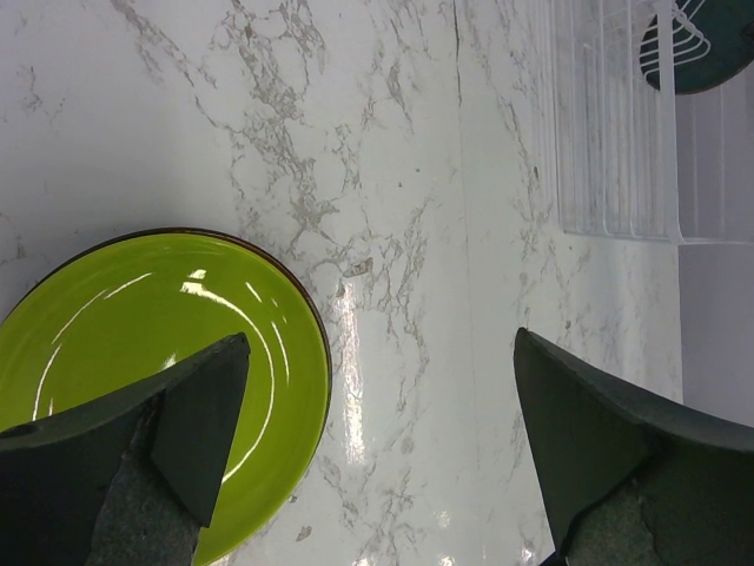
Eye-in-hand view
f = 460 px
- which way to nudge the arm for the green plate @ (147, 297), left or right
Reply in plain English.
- Relative to the gripper, the green plate @ (147, 297) is on the left.
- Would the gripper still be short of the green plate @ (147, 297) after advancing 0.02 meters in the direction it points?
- Yep.
